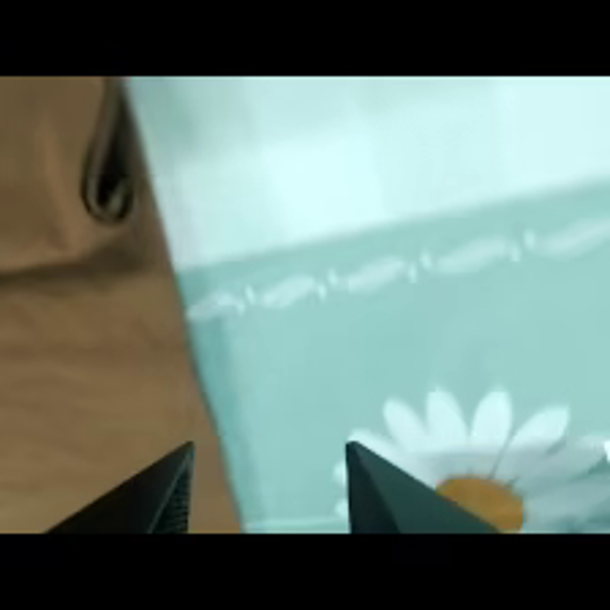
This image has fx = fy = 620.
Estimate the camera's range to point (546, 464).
25.1 cm.
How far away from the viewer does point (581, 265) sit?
21.7 cm.
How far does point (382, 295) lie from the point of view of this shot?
24.2 cm.
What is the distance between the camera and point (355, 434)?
27.3 cm.
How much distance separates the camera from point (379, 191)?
22.5 cm.
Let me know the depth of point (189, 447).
18.9 cm.
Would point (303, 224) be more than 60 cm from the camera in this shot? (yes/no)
No.
